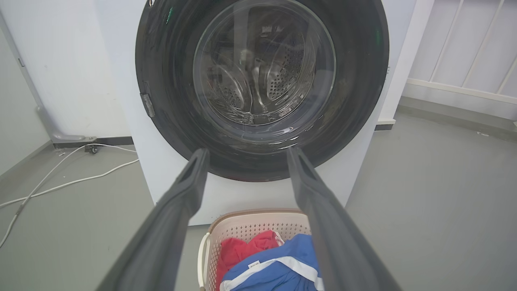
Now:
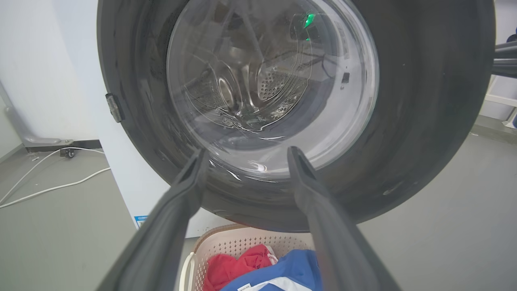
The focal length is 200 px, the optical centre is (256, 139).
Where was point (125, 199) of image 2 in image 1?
[149, 186]
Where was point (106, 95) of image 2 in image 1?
[141, 94]
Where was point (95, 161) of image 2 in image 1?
[116, 156]
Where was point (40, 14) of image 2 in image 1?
[70, 22]
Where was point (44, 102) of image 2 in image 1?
[72, 102]
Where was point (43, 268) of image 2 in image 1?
[72, 250]
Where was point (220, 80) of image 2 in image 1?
[233, 81]
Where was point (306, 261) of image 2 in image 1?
[310, 244]
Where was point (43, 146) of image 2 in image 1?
[69, 142]
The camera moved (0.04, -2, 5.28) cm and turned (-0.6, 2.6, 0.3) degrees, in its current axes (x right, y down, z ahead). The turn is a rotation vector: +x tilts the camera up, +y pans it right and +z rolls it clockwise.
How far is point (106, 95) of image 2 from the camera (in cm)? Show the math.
Same point in image 1: (141, 94)
Lens distortion: small
With the camera's turn undone = (141, 94) rotated by (0.6, -2.6, -0.3) degrees = (128, 91)
Shift in x = 128 - 106 = 22 px
Pixels from centre = 128 - 256 = -128 px
Depth = (focal length * move right - pixels from centre * move ahead) / shift = (200 * 0.04 - (-128) * 5.28) / 22 = (8 - (-675.84)) / 22 = 683.84 / 22 = 31.1 cm
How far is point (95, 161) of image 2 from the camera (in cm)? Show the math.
Same point in image 1: (116, 156)
Lens distortion: small
With the camera's turn undone = (116, 156) rotated by (0.6, -2.6, -0.3) degrees = (102, 155)
Shift in x = 102 - 95 = 7 px, too small to triangulate
Depth ~ 92.4 cm
